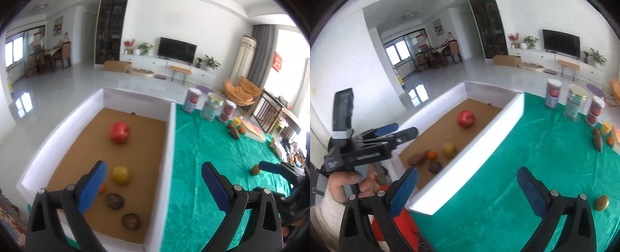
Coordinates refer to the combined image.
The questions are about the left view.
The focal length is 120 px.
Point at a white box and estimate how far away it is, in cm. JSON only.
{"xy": [170, 135], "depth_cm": 29.7}
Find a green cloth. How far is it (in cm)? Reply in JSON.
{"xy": [213, 155], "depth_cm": 40.0}
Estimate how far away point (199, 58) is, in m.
2.325
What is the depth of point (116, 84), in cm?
202.7
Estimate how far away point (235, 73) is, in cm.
212.7
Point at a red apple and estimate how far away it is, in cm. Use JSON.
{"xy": [119, 132], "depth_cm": 34.0}
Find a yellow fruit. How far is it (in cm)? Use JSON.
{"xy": [120, 174], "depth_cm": 25.5}
